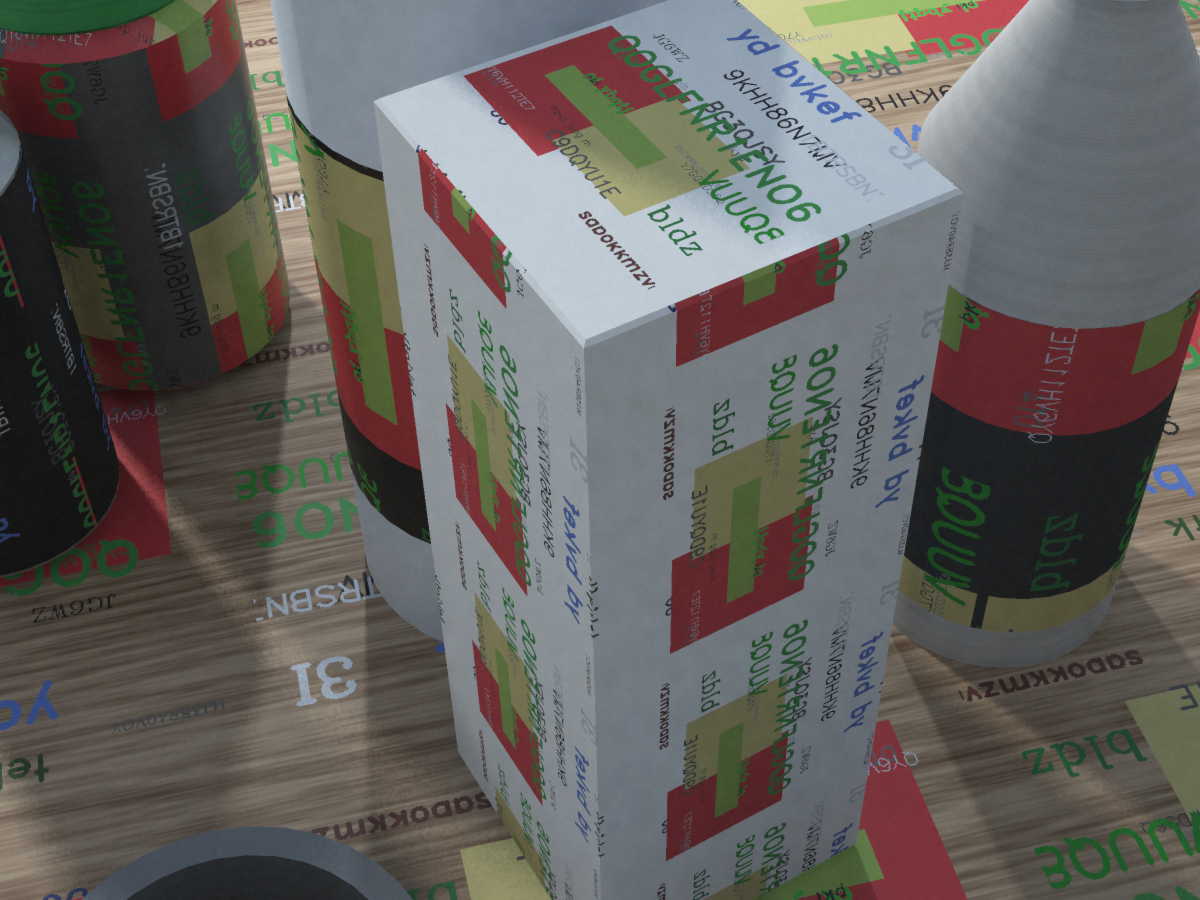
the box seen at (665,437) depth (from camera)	29 cm.
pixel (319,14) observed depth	34 cm.
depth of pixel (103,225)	49 cm.
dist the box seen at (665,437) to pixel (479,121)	6 cm.
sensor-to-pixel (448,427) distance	34 cm.
